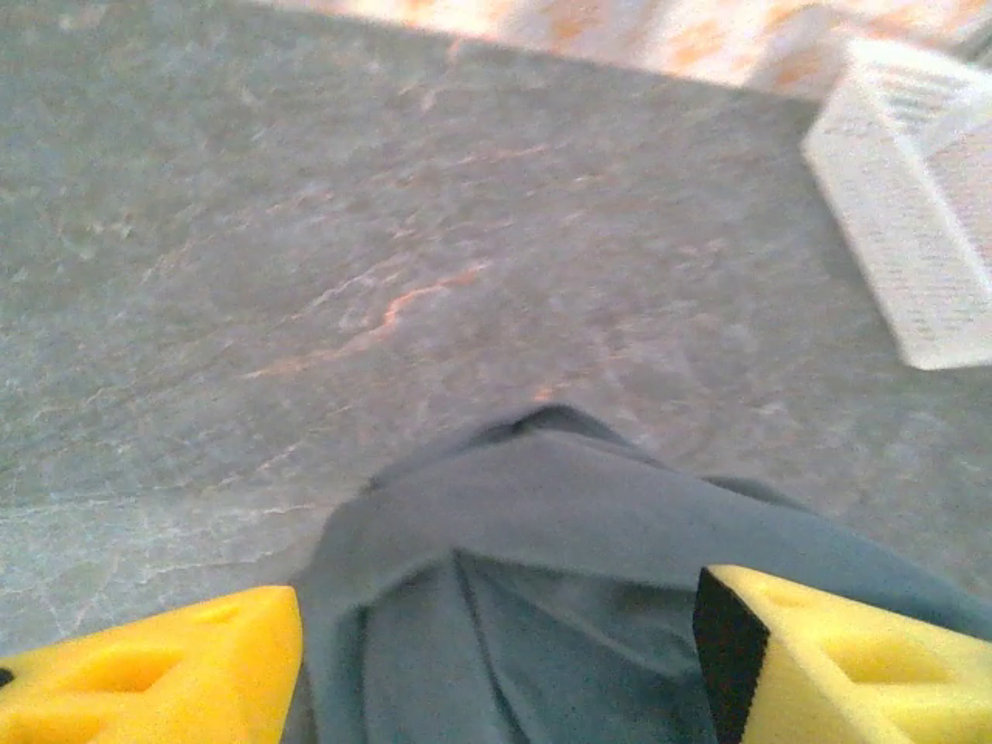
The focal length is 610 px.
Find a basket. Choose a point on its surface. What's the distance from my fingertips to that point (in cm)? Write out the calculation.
Where the fingertips would meet: pixel (496, 599), depth ≈ 9.4 cm
Basket: pixel (915, 202), depth ≈ 52.2 cm
Forward = object depth - fingertip depth = 52.2 - 9.4 = 42.8 cm
Right of the fingertips ≈ 36.8 cm
Down from the fingertips ≈ -18.3 cm
Total distance = √(forward² + right² + down²) = √(42.8² + 36.8² + (-18.3)²) = 59.3 cm
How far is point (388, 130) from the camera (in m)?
0.458
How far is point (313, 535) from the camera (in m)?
0.323
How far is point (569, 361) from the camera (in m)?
0.430
